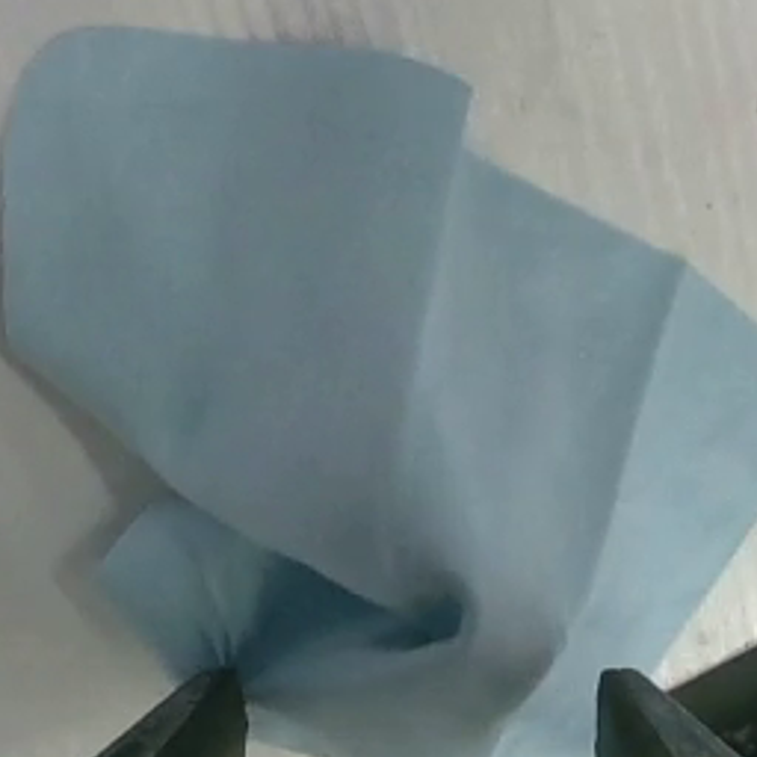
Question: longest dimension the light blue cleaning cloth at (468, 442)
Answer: I'd guess 11 centimetres.

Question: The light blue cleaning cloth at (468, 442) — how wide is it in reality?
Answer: 7 centimetres

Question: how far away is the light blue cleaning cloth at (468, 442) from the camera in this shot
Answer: Roughly 15 centimetres.

